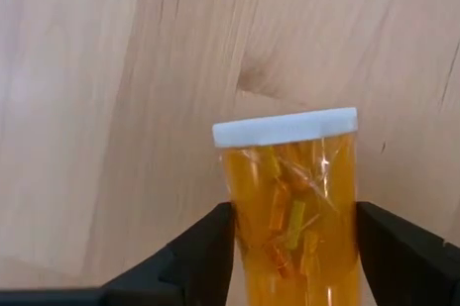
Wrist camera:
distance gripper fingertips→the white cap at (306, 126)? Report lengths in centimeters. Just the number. 3.6
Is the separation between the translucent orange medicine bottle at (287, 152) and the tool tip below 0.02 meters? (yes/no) No.
